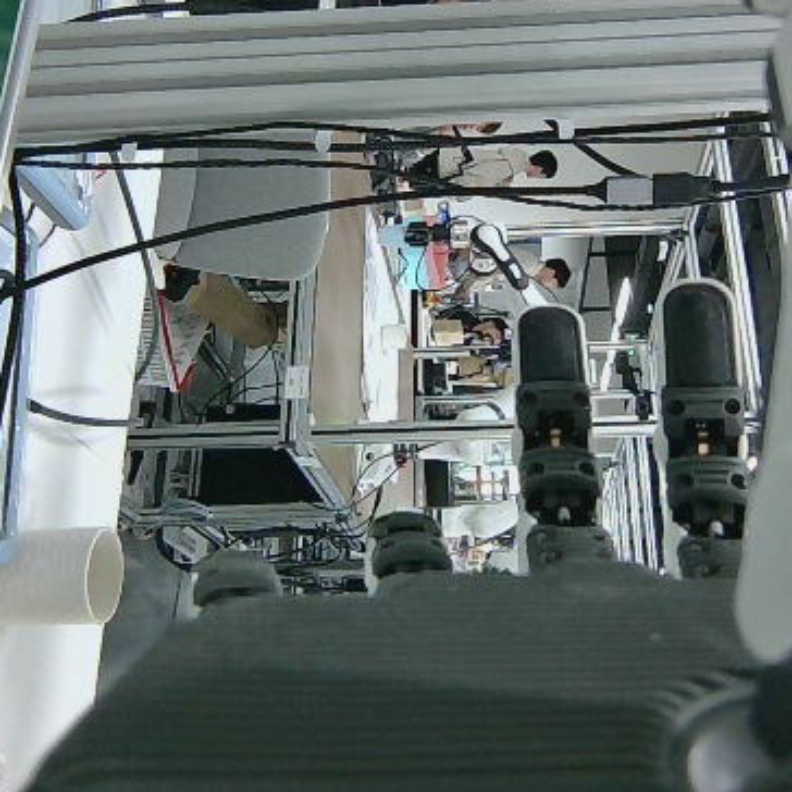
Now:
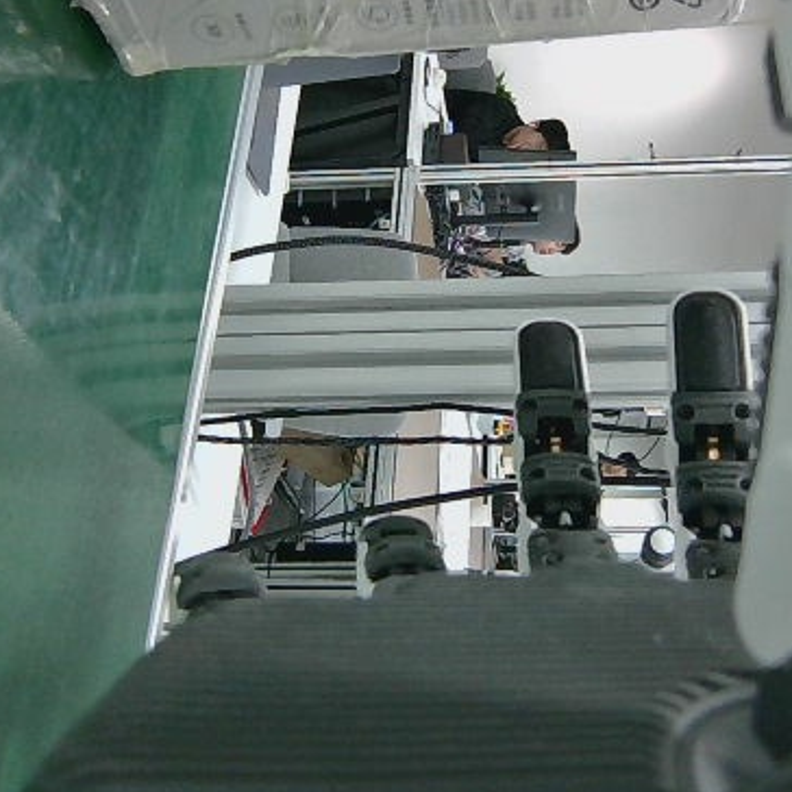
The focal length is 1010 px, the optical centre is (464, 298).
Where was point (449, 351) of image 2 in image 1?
[280, 71]
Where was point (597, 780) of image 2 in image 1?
on the gripper
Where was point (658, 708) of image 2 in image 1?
on the gripper
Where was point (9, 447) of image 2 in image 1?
out of view
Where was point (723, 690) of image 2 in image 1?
on the gripper
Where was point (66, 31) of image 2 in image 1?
out of view
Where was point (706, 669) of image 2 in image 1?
on the gripper
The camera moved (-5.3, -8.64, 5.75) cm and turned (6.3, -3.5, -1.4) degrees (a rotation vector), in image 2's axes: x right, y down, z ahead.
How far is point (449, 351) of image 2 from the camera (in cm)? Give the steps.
In image 1: (280, 71)
Lens distortion: small
Without the rotation = (280, 71) rotated by (-6.3, 3.5, 1.4) degrees = (350, 183)
Parallax in y = 183 - 351 = -168 px
Pixels from centre = 183 - 298 = -115 px
Depth = (focal length × move down - pixels from centre × move ahead) / parallax = (1010 × (-8.64) - (-115) × 5.75) / (-168) = (-8726.4 - (-661.25)) / (-168) = -8065.15 / (-168) = 48.0 cm
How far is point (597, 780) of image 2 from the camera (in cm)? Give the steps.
In image 1: it moves with the camera, so can't triangulate
Estimated depth ≈ 7.3 cm
